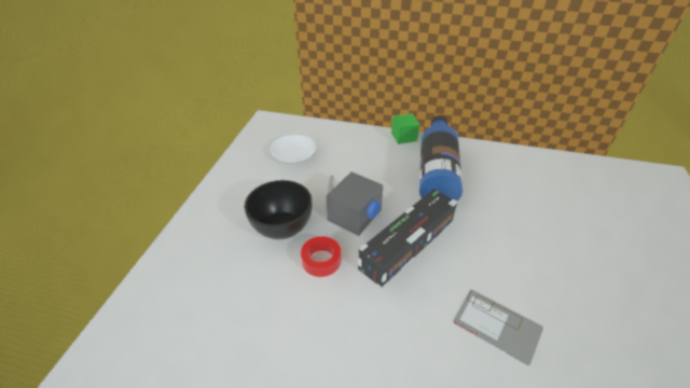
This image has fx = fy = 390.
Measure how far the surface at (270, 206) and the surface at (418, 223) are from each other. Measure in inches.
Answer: 8.4 inches
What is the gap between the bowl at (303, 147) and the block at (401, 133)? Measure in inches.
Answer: 5.6 inches
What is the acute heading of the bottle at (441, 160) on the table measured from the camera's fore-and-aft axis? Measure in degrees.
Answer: 10°
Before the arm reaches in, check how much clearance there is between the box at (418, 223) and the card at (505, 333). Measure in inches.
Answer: 3.0 inches
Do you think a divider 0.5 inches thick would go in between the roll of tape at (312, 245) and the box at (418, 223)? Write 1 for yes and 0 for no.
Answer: 1
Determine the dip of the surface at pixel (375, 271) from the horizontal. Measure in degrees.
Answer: 90°
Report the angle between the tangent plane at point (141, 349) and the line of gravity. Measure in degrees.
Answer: 90°
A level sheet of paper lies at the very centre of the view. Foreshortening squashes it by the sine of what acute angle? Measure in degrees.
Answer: 43°
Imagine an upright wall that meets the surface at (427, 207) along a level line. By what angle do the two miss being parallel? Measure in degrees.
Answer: 90°
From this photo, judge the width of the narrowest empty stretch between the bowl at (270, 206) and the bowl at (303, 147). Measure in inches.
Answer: 3.3 inches
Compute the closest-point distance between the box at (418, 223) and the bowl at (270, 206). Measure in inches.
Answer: 3.3 inches
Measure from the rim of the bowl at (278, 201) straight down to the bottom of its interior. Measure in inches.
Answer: 1.7 inches
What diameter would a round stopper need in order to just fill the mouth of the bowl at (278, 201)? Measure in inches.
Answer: 3.3 inches
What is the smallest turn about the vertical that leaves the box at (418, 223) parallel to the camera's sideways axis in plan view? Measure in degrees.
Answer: 45°
